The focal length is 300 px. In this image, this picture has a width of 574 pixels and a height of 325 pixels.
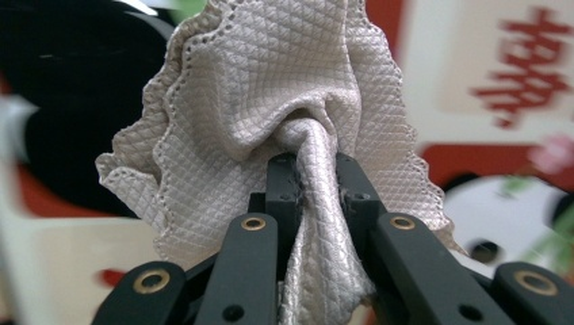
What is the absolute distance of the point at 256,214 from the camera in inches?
2.90

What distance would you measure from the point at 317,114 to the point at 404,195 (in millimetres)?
51

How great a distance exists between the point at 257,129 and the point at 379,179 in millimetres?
52

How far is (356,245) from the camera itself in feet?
0.255

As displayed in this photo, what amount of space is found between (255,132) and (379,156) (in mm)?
47

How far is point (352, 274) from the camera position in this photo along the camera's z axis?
0.228ft

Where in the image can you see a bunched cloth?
[271,102]

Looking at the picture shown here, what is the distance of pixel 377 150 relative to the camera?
0.105 meters

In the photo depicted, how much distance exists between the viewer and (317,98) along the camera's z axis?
0.090 m

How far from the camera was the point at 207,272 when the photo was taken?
6.9 centimetres

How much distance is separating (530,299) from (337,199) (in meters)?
0.043

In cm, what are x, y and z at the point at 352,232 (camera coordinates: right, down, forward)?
(1.7, 1.8, 7.7)

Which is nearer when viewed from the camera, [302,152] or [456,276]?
[456,276]

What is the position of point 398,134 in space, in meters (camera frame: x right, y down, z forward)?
(0.039, -0.009, 0.102)

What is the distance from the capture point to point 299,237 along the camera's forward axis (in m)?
0.077

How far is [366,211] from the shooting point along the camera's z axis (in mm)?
76

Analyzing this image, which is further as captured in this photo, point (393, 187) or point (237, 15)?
point (393, 187)
